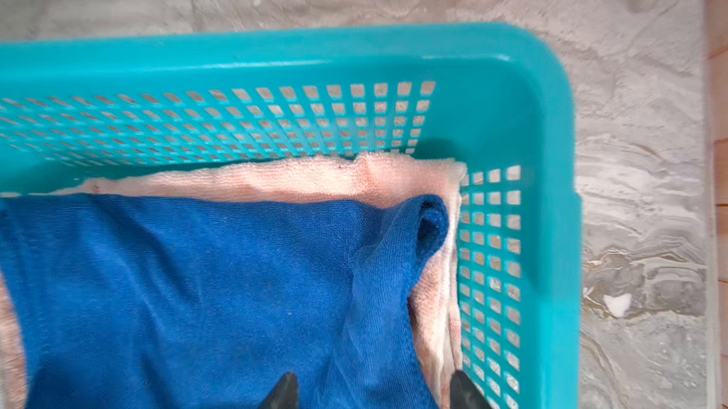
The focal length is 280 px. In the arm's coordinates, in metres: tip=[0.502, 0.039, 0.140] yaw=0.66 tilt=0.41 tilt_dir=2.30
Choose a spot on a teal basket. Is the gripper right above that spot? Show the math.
Teal basket: pixel (113, 109)
Where the gripper would land: (374, 314)
Offset right in the image ≈ -0.126 m
Offset up in the image ≈ 0.102 m
Image right, in the arm's axes = (cos(yaw), sin(yaw)) = (cos(0.66), sin(0.66)) = (0.790, 0.613)
Image up, in the arm's axes = (-sin(yaw), cos(yaw)) = (-0.613, 0.790)
Move = offset right * image right + offset up * image up = -0.126 * (0.790, 0.613) + 0.102 * (-0.613, 0.790) = (-0.162, 0.003) m
Goal = tip + move = (0.502, 0.039) + (-0.162, 0.003) = (0.340, 0.042) m
Length of the move = sqrt((-0.162)^2 + 0.003^2) = 0.162 m
Lined up (within 0.02 m)? 0.162 >= 0.02, so no
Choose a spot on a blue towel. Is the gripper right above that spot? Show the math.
Blue towel: pixel (175, 301)
Where the gripper would land: (374, 314)
Offset right in the image ≈ -0.130 m
Offset up in the image ≈ 0.000 m
Image right, in the arm's axes = (cos(yaw), sin(yaw)) = (cos(0.66), sin(0.66)) = (0.790, 0.613)
Image up, in the arm's axes = (-sin(yaw), cos(yaw)) = (-0.613, 0.790)
Move = offset right * image right + offset up * image up = -0.130 * (0.790, 0.613) + 0.000 * (-0.613, 0.790) = (-0.103, -0.080) m
Goal = tip + move = (0.502, 0.039) + (-0.103, -0.080) = (0.399, -0.041) m
Length of the move = sqrt((-0.103)^2 + (-0.080)^2) = 0.130 m
Lined up (within 0.02 m)? 0.130 >= 0.02, so no
